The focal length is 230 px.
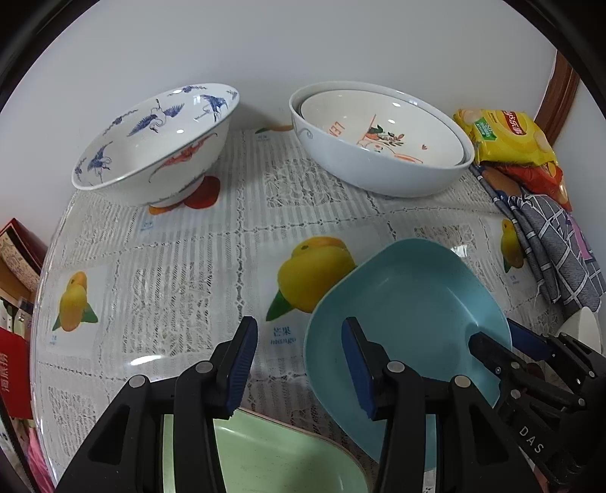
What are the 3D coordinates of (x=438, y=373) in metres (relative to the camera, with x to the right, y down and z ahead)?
(0.099, 0.078, 0.131)

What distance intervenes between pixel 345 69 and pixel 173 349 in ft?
1.18

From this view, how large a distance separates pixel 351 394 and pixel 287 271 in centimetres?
9.4

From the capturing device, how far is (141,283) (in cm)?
16.4

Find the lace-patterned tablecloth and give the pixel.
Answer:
(283, 340)

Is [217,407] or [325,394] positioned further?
[325,394]

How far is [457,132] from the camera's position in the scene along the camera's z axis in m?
0.19

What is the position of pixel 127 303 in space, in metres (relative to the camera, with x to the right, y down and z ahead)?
(-0.144, 0.033, 0.154)

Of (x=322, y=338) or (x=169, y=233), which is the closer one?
(x=322, y=338)

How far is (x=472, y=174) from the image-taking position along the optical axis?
0.25 metres

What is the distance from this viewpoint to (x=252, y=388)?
0.13m

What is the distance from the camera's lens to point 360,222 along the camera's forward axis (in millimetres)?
194

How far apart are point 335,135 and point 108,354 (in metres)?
0.32

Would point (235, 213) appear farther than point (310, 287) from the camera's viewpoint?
Yes

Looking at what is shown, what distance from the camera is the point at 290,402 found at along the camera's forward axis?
5.08 inches

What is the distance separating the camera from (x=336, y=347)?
135mm

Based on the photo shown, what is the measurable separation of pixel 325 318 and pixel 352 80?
12.02 inches

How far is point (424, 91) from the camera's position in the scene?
0.25 m
